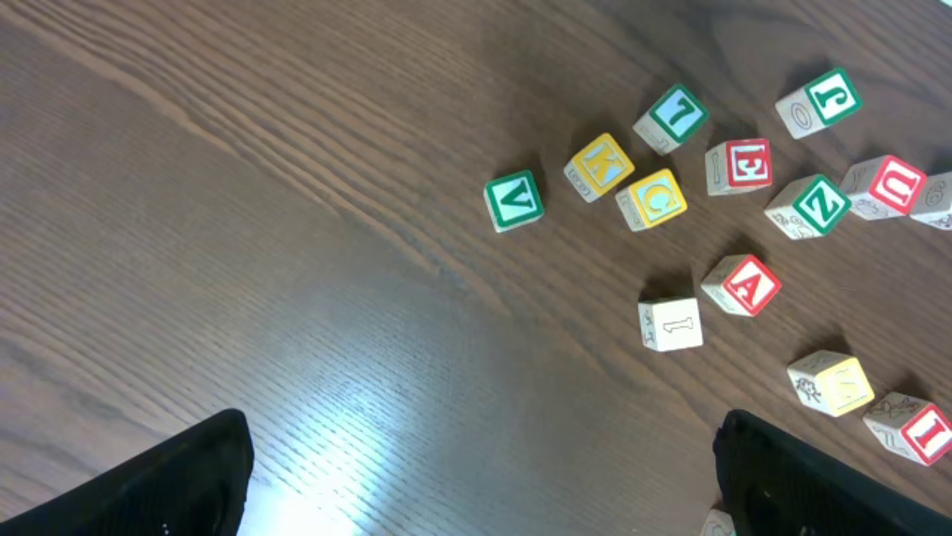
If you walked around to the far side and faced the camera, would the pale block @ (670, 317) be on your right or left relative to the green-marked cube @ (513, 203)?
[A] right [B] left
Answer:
B
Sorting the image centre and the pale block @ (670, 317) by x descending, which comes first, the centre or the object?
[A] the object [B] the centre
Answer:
A
